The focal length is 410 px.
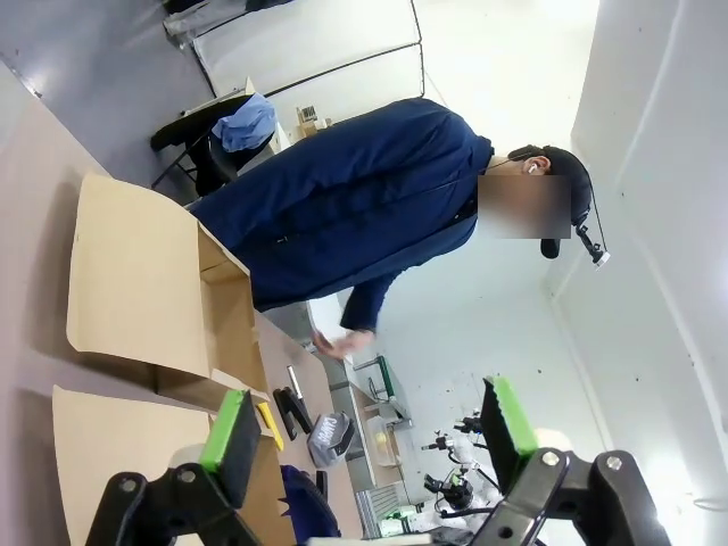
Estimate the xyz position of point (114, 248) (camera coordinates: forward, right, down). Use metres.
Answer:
(0.397, -0.275, -0.034)

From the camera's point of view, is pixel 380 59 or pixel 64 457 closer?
pixel 64 457

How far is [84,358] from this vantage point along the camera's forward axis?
1.196ft

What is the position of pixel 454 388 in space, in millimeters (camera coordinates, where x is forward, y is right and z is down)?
(3535, 808, 975)

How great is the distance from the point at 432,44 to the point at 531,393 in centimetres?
293.2

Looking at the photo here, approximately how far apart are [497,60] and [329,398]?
2.622m

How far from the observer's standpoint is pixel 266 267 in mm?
912

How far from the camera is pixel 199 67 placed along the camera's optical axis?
2.836 metres

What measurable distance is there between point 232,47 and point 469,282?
290.1 centimetres

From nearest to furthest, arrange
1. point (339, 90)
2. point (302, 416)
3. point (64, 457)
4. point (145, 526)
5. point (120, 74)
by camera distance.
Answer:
point (145, 526) < point (64, 457) < point (302, 416) < point (120, 74) < point (339, 90)

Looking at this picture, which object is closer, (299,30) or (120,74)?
(120,74)

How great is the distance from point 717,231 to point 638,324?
3.457 feet

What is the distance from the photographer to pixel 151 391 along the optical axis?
462mm

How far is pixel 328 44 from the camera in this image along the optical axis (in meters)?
2.705

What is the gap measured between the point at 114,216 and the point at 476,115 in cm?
306.5

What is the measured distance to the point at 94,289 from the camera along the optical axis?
358 millimetres

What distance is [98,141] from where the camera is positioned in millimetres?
1435

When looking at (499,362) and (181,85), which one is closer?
(181,85)

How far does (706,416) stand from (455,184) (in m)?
2.078

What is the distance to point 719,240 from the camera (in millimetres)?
1441

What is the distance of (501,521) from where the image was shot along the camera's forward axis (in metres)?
0.076

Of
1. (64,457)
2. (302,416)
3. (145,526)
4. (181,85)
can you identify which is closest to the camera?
(145,526)

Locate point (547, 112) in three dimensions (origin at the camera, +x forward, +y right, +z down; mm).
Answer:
(2921, 1486, -1350)
